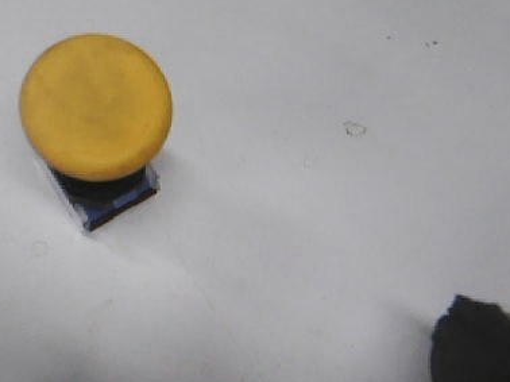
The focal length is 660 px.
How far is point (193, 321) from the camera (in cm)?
23.2
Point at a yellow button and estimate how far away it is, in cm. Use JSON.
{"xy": [95, 92], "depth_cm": 16.5}
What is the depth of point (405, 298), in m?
0.248
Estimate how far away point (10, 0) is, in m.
0.245
